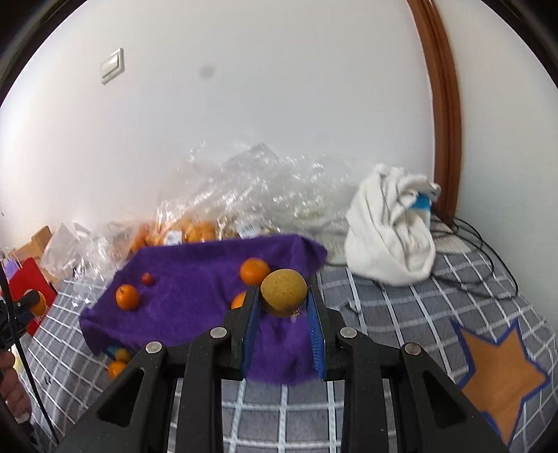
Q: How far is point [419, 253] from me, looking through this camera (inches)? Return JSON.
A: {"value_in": 9.6}
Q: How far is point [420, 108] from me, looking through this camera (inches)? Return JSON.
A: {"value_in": 14.2}
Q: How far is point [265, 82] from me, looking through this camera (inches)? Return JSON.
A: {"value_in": 14.2}
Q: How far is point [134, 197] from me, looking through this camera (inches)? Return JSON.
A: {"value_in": 19.1}
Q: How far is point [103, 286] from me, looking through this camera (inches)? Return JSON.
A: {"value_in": 12.8}
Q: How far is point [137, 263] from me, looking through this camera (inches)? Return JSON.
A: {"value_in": 13.7}
